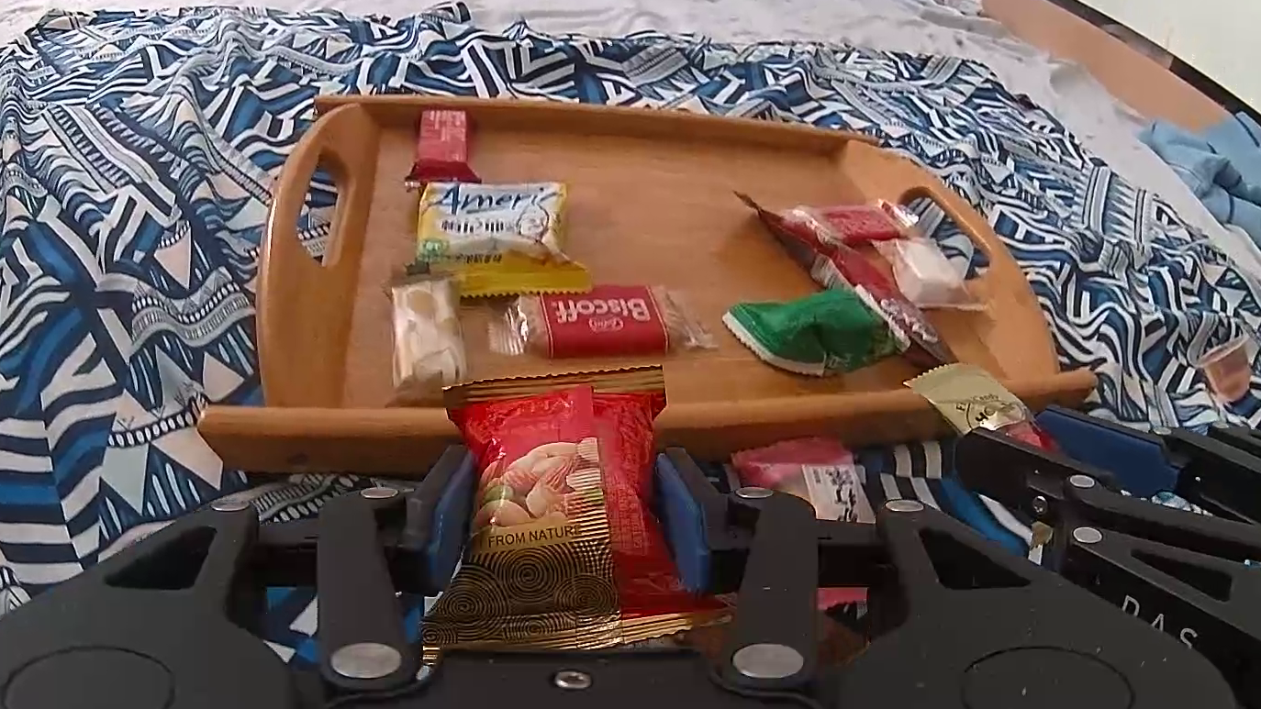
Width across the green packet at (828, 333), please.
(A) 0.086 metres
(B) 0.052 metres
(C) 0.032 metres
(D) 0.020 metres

C

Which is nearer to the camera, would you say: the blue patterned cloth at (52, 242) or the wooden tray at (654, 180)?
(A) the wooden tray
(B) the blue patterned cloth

B

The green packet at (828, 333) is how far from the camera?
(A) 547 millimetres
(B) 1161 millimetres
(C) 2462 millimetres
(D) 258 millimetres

D

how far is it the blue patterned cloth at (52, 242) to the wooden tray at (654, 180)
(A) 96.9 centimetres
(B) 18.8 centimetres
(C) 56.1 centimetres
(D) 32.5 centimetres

D

